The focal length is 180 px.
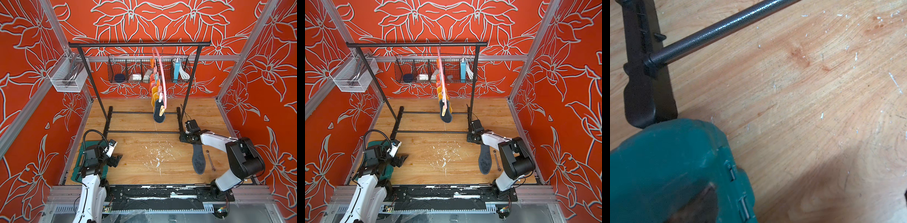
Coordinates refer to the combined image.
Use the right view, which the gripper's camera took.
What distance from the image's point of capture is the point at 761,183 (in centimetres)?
16.2

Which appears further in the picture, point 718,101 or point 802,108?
point 718,101

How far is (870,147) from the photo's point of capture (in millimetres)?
138

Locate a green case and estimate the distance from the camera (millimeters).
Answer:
[625,187], 133 millimeters

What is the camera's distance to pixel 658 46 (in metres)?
0.23

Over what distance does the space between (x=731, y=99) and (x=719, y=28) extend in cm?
7.7

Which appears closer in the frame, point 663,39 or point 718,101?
point 718,101

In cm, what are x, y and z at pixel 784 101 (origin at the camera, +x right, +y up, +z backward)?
(2.6, 0.9, -17.5)

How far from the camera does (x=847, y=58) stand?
0.541 feet

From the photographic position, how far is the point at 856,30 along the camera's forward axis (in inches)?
6.67

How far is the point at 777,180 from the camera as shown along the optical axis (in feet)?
0.52

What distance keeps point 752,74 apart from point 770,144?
0.07 meters

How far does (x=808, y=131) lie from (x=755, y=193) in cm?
6.3

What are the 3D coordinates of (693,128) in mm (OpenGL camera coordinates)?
(-39, -9, -133)

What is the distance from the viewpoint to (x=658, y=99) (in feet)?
0.64

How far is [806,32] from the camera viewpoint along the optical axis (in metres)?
0.19

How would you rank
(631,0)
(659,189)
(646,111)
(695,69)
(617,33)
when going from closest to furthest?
(659,189) < (646,111) < (695,69) < (631,0) < (617,33)

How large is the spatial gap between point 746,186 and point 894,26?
0.20 m
